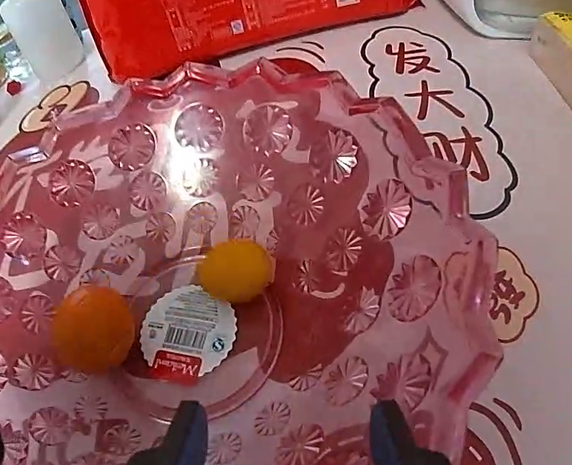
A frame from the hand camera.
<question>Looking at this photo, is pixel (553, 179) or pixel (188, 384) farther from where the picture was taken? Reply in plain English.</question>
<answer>Measured from the camera, the farther of pixel (553, 179) and pixel (188, 384) is pixel (553, 179).</answer>
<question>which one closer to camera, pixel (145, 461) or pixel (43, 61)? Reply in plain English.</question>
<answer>In this photo, of pixel (145, 461) and pixel (43, 61), the one closer to the camera is pixel (145, 461).</answer>
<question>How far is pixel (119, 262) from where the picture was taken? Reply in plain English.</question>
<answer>The range from the camera to pixel (119, 262) is 262 mm.</answer>
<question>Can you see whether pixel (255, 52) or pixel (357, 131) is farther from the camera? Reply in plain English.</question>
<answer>Comparing pixel (357, 131) and pixel (255, 52), the more distant object is pixel (255, 52).</answer>
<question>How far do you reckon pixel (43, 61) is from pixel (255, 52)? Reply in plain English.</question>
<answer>From pixel (43, 61) to pixel (255, 52) it is 230 mm.</answer>
